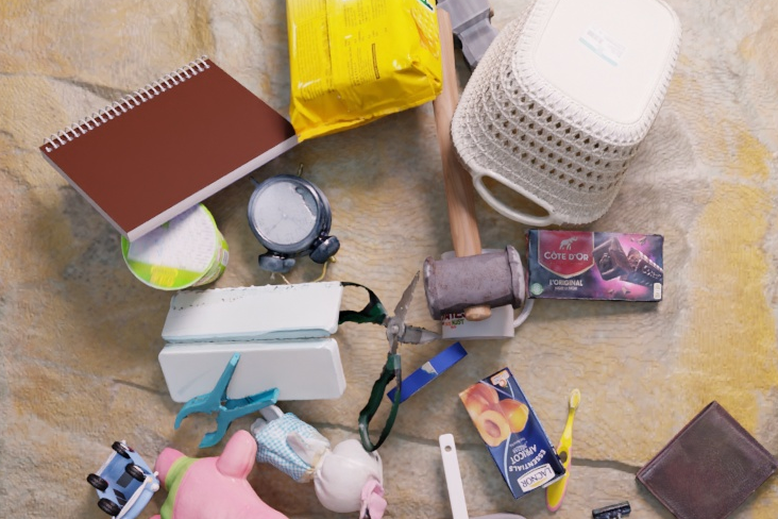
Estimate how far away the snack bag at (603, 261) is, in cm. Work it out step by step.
Edge pixels: (528, 264), (663, 268)
Actual size ≈ 14.4 cm
Size in the image = √((663 - 528)² + (268 - 264)²) = 135 px
Focal length ≈ 980 px
Depth = focal length · actual size / size in the image = 980 · 14.4 / 135 = 104.5 cm
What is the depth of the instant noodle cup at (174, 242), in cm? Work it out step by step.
Edge pixels: (132, 274), (223, 235)
Actual size ≈ 10.3 cm
Size in the image = √((223 - 132)² + (274 - 235)²) = 99 px
Depth = focal length · actual size / size in the image = 980 · 10.3 / 99 = 102.0 cm
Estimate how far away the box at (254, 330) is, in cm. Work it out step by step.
Edge pixels: (158, 357), (340, 352)
Actual size ≈ 19.4 cm
Size in the image = √((340 - 158)² + (357 - 352)²) = 182 px
Depth = focal length · actual size / size in the image = 980 · 19.4 / 182 = 104.5 cm
